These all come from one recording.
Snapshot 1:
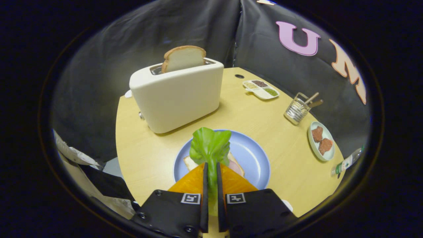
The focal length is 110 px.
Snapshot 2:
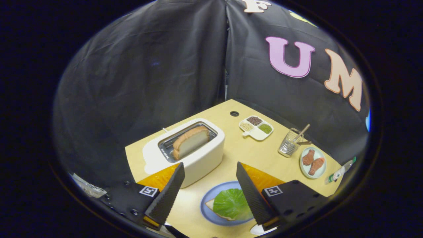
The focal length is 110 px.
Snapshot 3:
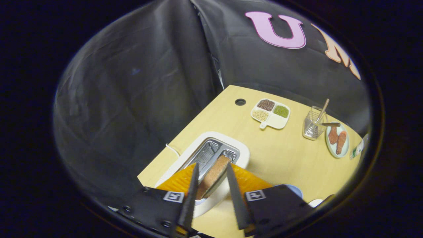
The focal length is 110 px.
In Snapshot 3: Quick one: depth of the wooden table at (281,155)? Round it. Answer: Looking through the camera, the wooden table at (281,155) is about 12 inches away.
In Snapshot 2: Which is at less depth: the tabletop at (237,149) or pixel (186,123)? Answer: Of the tabletop at (237,149) and pixel (186,123), the camera is closer to pixel (186,123).
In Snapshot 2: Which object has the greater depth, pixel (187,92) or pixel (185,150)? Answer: Of pixel (187,92) and pixel (185,150), the one sitting further away is pixel (187,92).
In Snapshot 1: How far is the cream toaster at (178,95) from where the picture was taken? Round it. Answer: Looking through the camera, the cream toaster at (178,95) is about 8 inches away.
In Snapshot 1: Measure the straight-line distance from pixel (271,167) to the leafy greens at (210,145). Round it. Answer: Pixel (271,167) and the leafy greens at (210,145) sit about 8 inches from each other.
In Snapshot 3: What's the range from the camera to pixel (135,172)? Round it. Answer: The estimated depth of pixel (135,172) from the camera is 20 inches.
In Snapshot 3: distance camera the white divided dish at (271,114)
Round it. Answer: The white divided dish at (271,114) has a depth from the camera of 16 inches.
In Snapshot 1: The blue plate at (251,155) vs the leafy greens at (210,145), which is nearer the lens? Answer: Depth-wise, of the blue plate at (251,155) and the leafy greens at (210,145), the nearer is the leafy greens.
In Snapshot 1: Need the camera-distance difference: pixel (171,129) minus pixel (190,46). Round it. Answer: Behind pixel (190,46), at a greater camera distance, sits pixel (171,129), by 4 inches.
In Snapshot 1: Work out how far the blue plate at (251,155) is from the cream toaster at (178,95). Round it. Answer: The blue plate at (251,155) and the cream toaster at (178,95) sit about 9 inches from each other.
